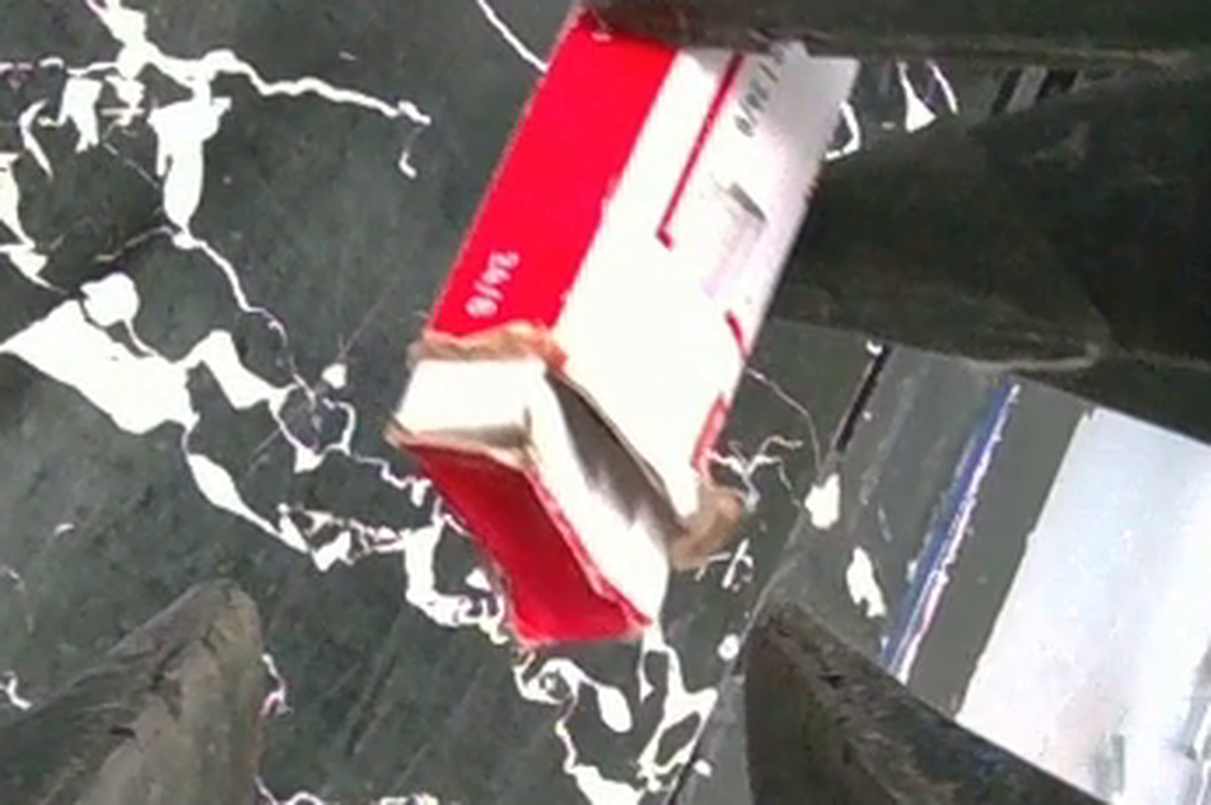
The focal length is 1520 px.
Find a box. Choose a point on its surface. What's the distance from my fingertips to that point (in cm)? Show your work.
Where the fingertips would meet: at (494, 611), depth ~ 14.9 cm
Box: at (582, 355), depth ~ 13.7 cm
Forward = object depth - fingertip depth = 13.7 - 14.9 = -1.2 cm
Right of the fingertips ~ 0.8 cm
Down from the fingertips ~ -2.5 cm
Total distance = sqrt(forward**2 + right**2 + down**2) = sqrt((-1.2)**2 + 0.8**2 + (-2.5)**2) = 2.9 cm
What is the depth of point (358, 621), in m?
0.249
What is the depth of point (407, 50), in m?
0.236
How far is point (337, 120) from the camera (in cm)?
22.8
